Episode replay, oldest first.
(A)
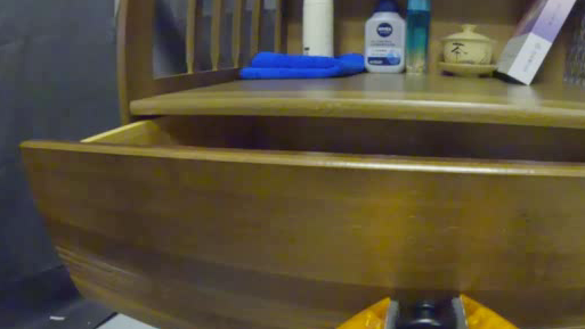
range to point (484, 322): 100 mm
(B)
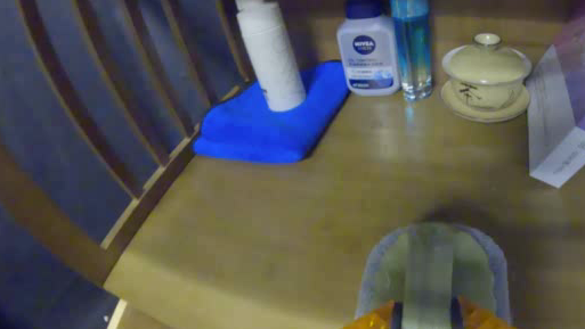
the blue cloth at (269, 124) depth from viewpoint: 359 mm
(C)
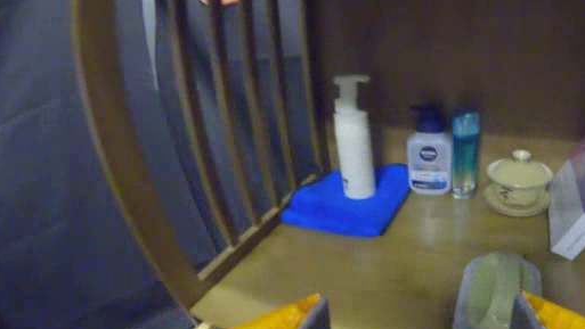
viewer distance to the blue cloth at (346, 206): 451 mm
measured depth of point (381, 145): 529 mm
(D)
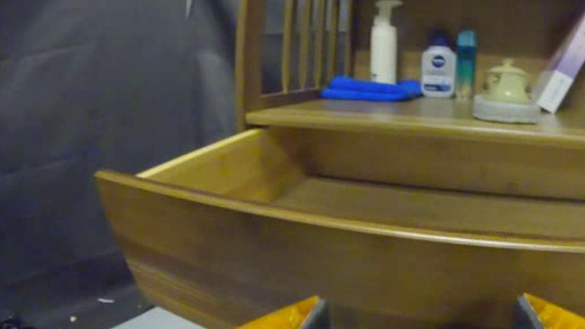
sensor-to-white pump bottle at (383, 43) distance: 594 mm
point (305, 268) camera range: 164 mm
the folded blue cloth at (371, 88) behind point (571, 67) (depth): 178 mm
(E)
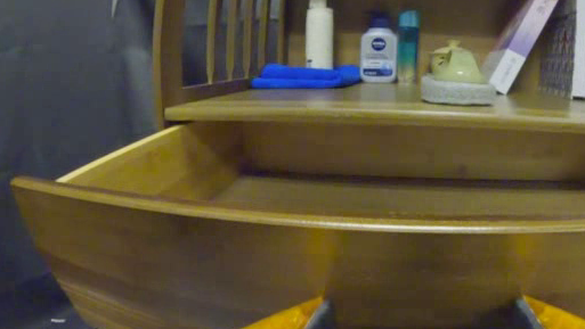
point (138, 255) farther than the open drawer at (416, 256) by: 56 mm
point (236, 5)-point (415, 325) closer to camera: point (415, 325)
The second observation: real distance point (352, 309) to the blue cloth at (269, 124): 213 mm
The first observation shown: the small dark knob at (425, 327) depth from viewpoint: 106 mm
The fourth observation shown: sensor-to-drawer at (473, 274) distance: 125 mm
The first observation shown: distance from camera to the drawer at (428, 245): 119 mm
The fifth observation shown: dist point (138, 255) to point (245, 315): 68 mm
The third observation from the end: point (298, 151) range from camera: 540 mm
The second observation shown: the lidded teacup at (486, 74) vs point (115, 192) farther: point (115, 192)
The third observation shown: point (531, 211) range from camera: 368 mm
